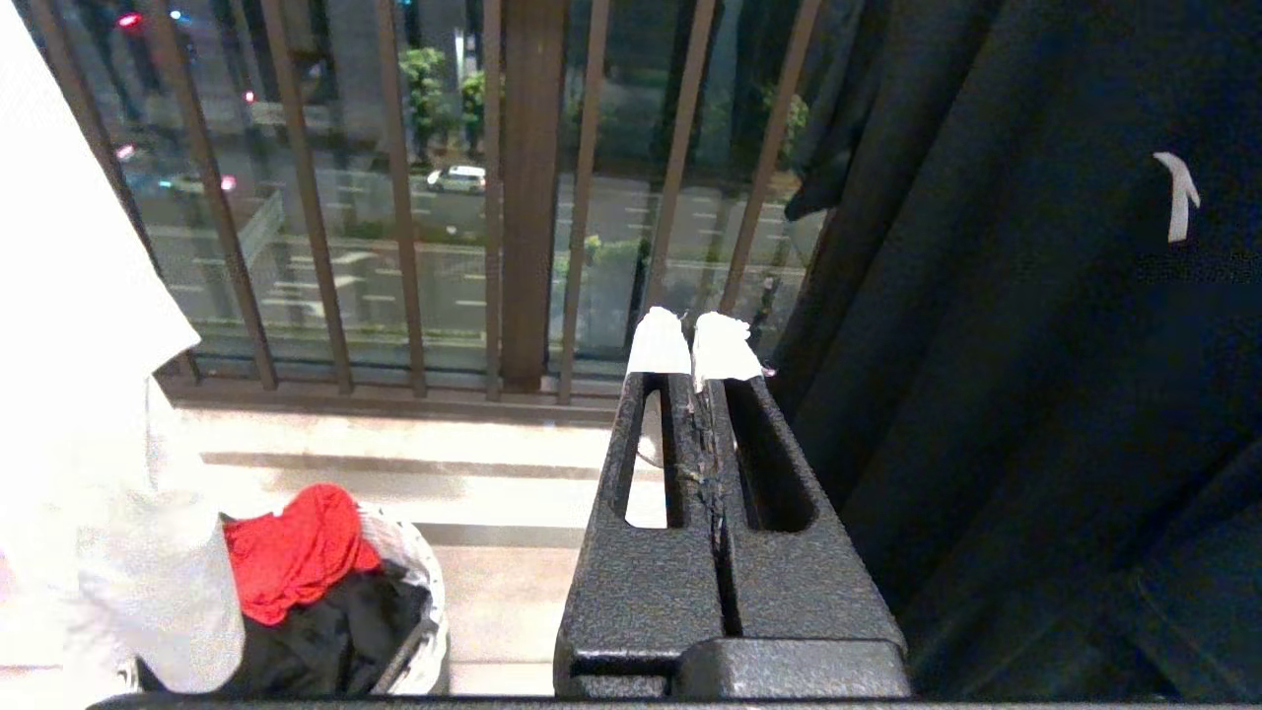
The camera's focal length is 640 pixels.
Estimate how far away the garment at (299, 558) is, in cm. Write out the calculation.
Actual span ≈ 12.1 cm
Endpoints: (279, 515), (318, 598)
Span in pixels = √((318 − 279)² + (598 − 515)²) = 92 px
Depth = focal length × actual span ÷ span in pixels = 640 × 12.1 ÷ 92 = 84.2 cm
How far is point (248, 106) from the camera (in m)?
0.851
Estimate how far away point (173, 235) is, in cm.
97.5
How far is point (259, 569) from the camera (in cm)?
81.4
